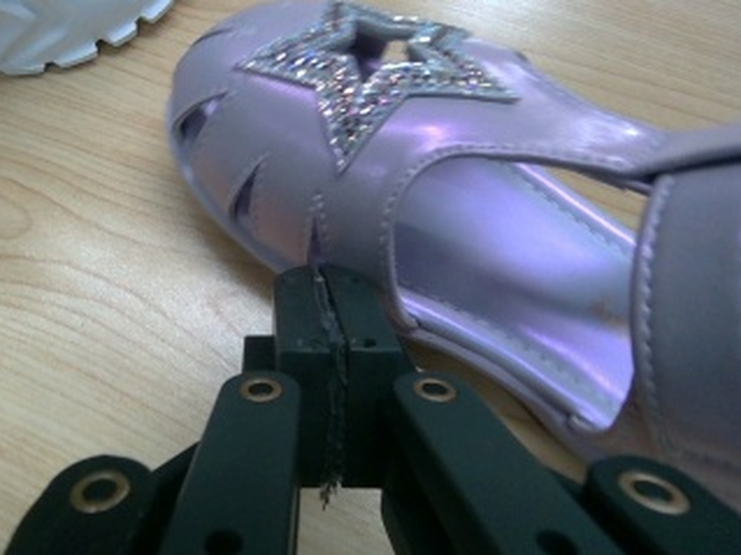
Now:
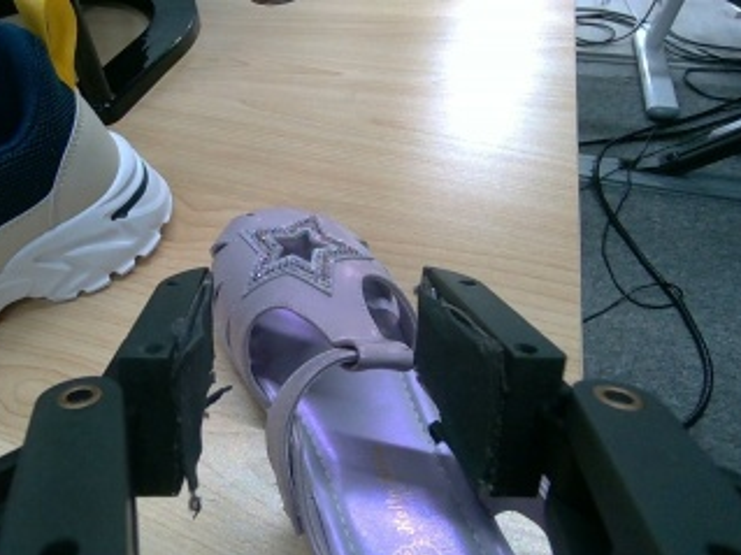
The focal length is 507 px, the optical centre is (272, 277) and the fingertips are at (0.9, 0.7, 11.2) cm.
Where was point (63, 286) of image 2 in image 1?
[22, 50]
